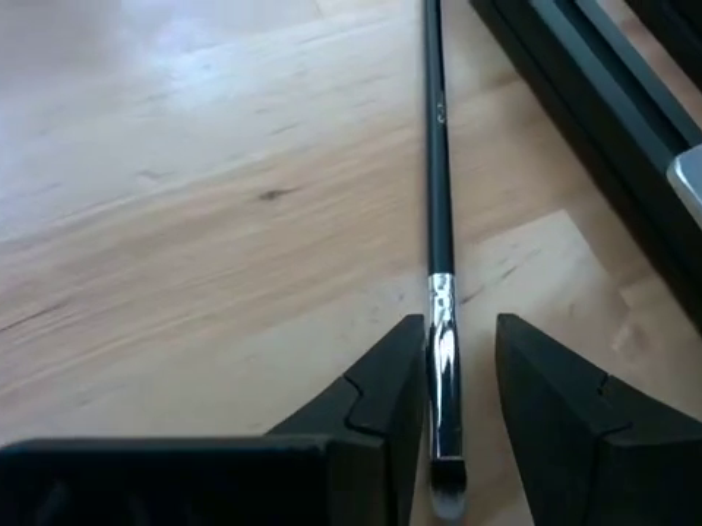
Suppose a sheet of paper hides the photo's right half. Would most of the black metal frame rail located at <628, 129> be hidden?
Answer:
Yes.
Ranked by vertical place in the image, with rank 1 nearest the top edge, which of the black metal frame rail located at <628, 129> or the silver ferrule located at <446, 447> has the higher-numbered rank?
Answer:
The silver ferrule.
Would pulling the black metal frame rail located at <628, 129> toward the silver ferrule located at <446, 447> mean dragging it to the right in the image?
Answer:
No.
